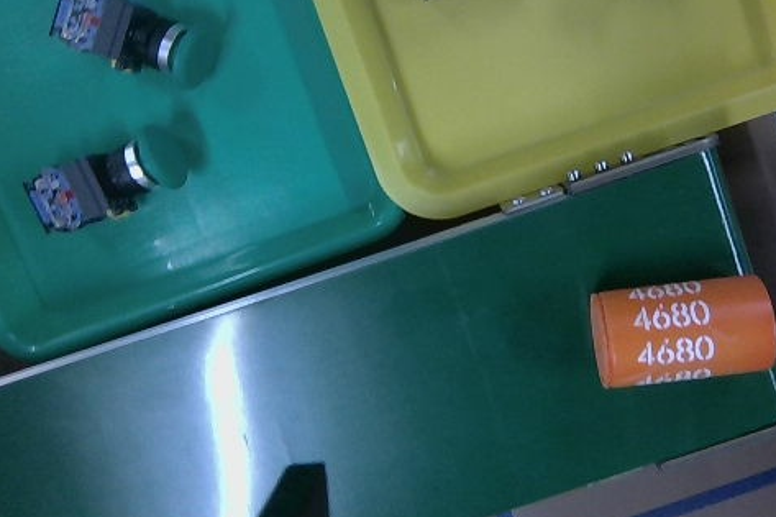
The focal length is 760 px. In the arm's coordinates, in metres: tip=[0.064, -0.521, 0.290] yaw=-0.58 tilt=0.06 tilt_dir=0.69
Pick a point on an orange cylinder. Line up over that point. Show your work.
Orange cylinder: pixel (665, 332)
Spot straight below the gripper: (516, 291)
Offset right in the image ≈ 0.069 m
Offset up in the image ≈ -0.017 m
Image right, in the arm's axes = (cos(yaw), sin(yaw)) = (cos(-0.58), sin(-0.58)) = (0.836, -0.548)
Image up, in the arm's axes = (-sin(yaw), cos(yaw)) = (0.548, 0.836)
Move = offset right × image right + offset up × image up = 0.069 × (0.836, -0.548) + (-0.017) × (0.548, 0.836) = (0.048, -0.052) m
Target = tip + move = (0.064, -0.521) + (0.048, -0.052) = (0.112, -0.573) m
Length of the move = √(0.048² + (-0.052)²) = 0.071 m
Lined up already (within 0.02 m)? 0.071 ≥ 0.02, so no
